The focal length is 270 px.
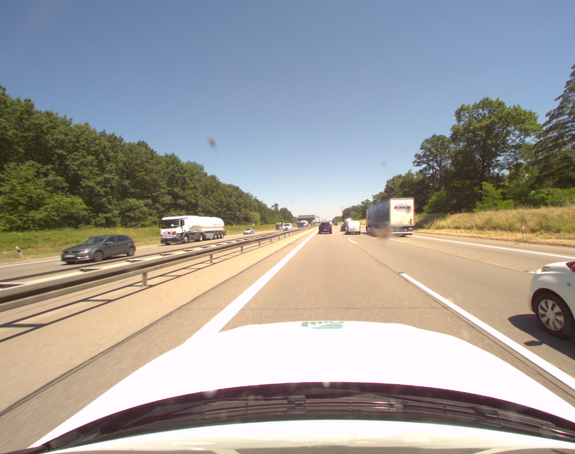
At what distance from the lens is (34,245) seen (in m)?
26.3

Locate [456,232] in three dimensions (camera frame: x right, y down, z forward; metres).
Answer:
(18.88, 0.67, 27.49)

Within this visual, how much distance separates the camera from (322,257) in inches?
471

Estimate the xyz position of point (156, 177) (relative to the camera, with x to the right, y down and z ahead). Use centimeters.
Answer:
(-2671, -1012, 5893)

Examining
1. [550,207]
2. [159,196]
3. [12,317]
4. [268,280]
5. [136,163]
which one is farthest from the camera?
[159,196]

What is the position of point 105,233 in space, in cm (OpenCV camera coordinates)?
(-2172, 72, 3540)

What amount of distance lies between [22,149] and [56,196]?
667 centimetres

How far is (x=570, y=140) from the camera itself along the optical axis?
21.8m

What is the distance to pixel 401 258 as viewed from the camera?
35.6 ft

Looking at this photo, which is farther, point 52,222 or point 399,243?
point 52,222

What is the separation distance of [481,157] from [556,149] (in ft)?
52.0

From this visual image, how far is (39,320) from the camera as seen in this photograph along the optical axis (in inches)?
200

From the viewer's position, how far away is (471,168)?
3453cm

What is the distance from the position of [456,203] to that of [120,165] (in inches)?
2313

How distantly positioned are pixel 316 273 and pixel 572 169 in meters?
29.1

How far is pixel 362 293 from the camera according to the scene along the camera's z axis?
560cm

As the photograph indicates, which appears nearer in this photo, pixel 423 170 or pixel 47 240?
pixel 47 240

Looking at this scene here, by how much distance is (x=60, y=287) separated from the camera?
191 inches

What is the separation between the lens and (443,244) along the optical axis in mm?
16919

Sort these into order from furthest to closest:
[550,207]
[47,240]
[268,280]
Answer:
1. [47,240]
2. [550,207]
3. [268,280]

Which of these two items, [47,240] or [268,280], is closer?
[268,280]

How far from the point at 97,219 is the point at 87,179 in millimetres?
6499

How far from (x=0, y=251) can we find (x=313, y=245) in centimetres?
2436
